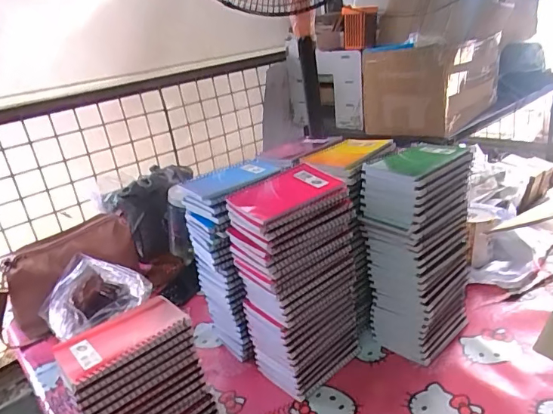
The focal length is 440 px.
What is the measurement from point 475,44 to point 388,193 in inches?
28.71

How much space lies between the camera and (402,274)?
1.999 feet

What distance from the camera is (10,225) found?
0.94 meters

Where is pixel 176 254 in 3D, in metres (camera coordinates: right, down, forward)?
(-0.233, 0.110, 1.029)

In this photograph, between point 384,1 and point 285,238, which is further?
point 384,1

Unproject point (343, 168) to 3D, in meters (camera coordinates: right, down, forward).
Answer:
(0.092, -0.054, 0.612)

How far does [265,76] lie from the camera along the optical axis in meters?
1.28

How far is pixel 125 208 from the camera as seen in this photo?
994 millimetres

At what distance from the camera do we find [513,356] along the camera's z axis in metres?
0.62

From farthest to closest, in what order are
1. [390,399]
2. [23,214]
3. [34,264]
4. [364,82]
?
[364,82] → [23,214] → [34,264] → [390,399]

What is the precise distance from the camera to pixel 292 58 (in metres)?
1.29

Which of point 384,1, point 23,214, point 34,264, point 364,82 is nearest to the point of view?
point 34,264

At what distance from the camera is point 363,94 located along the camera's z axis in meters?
1.18

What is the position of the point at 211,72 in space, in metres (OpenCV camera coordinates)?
(-0.178, -0.366, 1.206)

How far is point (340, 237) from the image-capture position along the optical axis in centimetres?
57.9

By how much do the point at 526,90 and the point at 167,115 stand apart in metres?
1.13

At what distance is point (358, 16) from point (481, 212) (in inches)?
25.72

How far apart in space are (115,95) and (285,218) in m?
0.71

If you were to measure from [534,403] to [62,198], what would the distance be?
957 mm

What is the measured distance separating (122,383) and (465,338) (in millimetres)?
490

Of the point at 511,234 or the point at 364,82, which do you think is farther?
the point at 364,82

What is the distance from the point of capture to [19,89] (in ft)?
6.79

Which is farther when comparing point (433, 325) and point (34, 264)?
point (34, 264)
